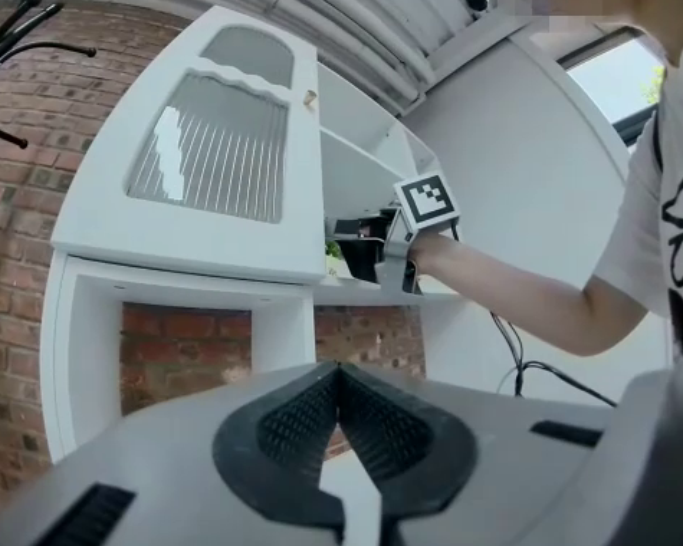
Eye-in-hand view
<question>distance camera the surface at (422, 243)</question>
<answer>I'd say 10.5 in.</answer>
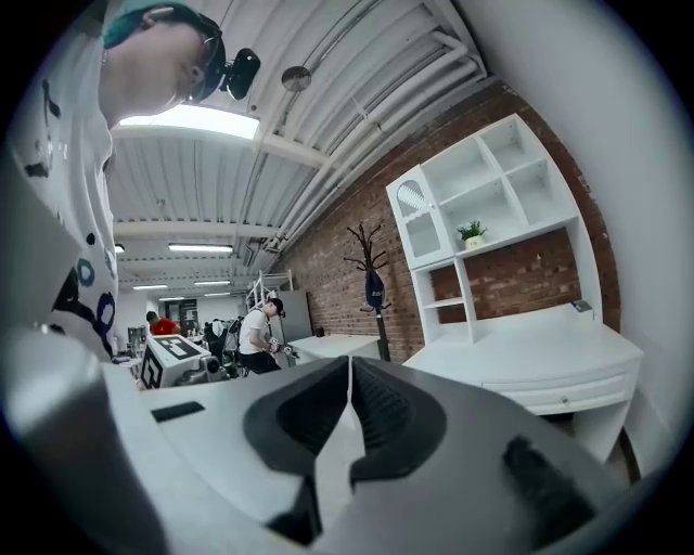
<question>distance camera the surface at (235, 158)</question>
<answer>I'd say 58.5 in.</answer>
